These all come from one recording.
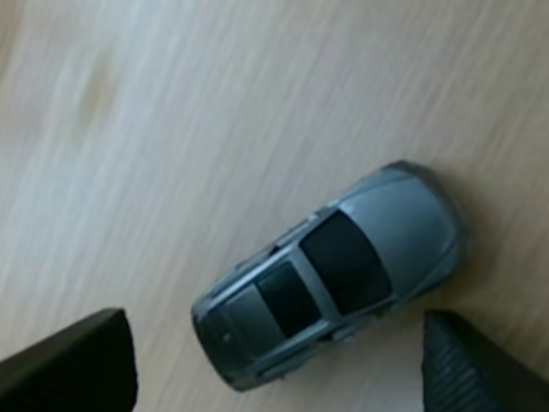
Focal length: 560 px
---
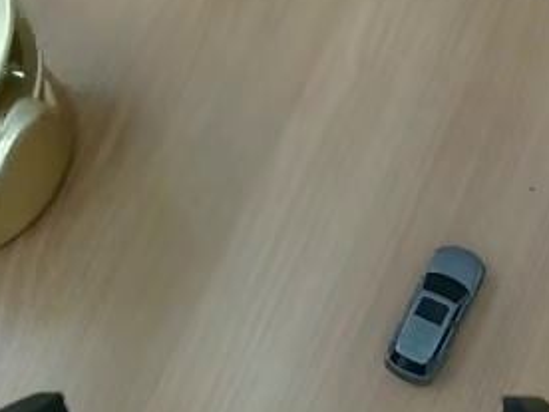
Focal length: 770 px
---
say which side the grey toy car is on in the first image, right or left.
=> right
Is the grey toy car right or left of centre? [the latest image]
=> right
